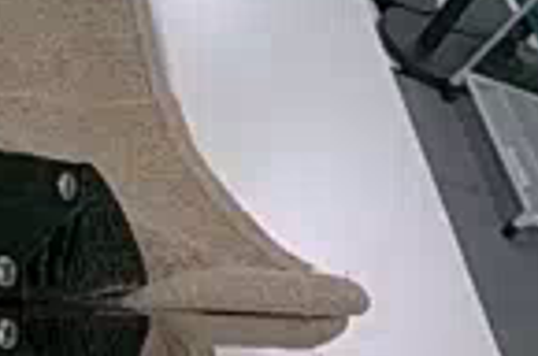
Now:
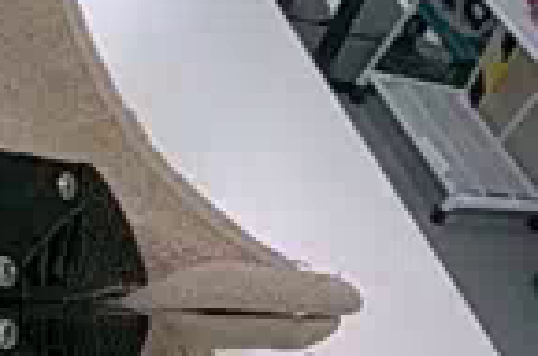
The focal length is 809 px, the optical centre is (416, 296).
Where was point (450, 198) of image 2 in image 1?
[525, 215]
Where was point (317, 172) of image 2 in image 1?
[388, 249]
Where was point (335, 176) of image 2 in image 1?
[407, 254]
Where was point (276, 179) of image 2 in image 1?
[344, 255]
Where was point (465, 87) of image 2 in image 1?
out of view
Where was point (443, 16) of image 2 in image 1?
out of view
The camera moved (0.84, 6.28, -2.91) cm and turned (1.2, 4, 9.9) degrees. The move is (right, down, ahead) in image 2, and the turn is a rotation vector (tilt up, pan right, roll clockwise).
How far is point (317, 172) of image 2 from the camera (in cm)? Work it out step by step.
Same point in image 1: (388, 249)
Lens distortion: small
Without the rotation = (388, 249) rotated by (-1.2, -4, -9.9) degrees = (325, 276)
Shift in y = 276 − 172 = 104 px
Pixels from centre = 276 − 296 = -20 px
Depth = (focal length × move down − pixels from centre × move ahead) ÷ shift = (809 × 6.28 − (-20) × (-2.91)) ÷ 104 = (5080.52 − 58.2) ÷ 104 = 5022.32 ÷ 104 = 48.3 cm
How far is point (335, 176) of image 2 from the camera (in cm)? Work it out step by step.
Same point in image 1: (407, 254)
Lens distortion: small
Without the rotation = (407, 254) rotated by (-1.2, -4, -9.9) degrees = (345, 278)
Shift in y = 278 − 176 = 102 px
Pixels from centre = 278 − 296 = -18 px
Depth = (focal length × move down − pixels from centre × move ahead) ÷ shift = (809 × 6.28 − (-18) × (-2.91)) ÷ 102 = (5080.52 − 52.38) ÷ 102 = 5028.14 ÷ 102 = 49.3 cm
